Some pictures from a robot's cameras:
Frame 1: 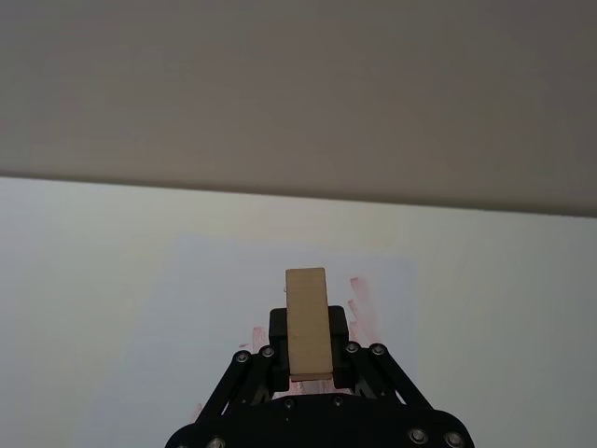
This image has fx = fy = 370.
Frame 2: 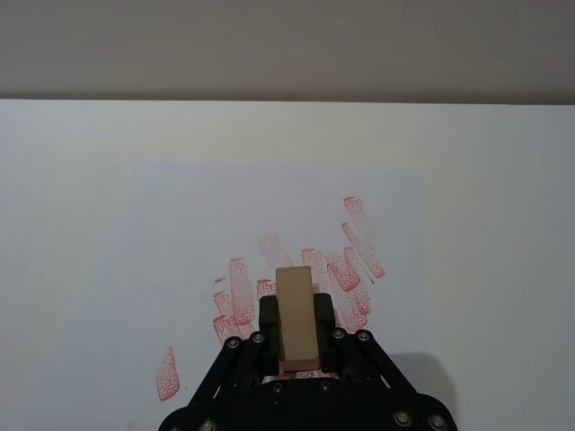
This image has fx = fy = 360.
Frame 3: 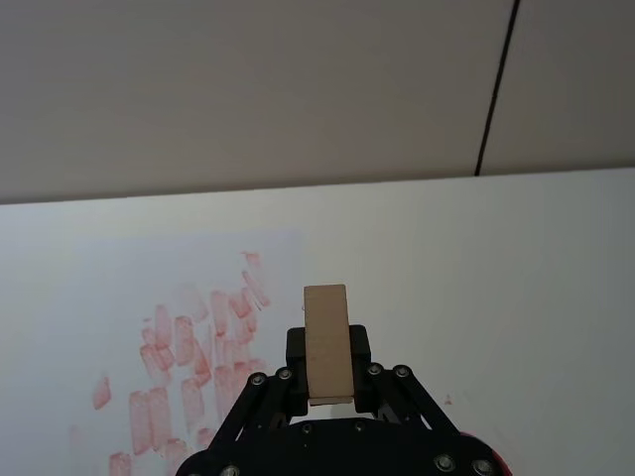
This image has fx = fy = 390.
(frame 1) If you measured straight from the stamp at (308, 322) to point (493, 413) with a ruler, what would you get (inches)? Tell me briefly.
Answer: Somewhere around 5.9 inches.
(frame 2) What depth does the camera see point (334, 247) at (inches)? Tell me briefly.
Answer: That's 8.6 inches.
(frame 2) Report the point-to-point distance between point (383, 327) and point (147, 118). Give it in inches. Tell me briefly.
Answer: Close to 10.1 inches.
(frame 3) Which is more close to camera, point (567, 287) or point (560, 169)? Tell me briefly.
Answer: I'd say point (567, 287).
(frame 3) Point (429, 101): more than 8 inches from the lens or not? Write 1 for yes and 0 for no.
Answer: 1
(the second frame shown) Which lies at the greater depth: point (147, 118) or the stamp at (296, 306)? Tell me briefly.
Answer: Point (147, 118) is deeper.
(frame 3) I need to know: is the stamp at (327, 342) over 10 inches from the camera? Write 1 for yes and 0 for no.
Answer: 0
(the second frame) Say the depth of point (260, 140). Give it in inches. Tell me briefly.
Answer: 10.8 inches or so.
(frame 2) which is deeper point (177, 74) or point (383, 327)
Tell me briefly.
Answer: Point (177, 74) is more distant.
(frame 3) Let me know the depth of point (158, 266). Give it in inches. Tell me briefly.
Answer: Approximately 13.5 inches.
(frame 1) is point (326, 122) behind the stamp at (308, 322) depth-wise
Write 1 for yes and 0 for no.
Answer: 1
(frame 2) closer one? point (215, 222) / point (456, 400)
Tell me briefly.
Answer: Point (456, 400), by the look of it.
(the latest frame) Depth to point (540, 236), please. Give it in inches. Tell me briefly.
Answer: The camera is 12.6 inches from point (540, 236).
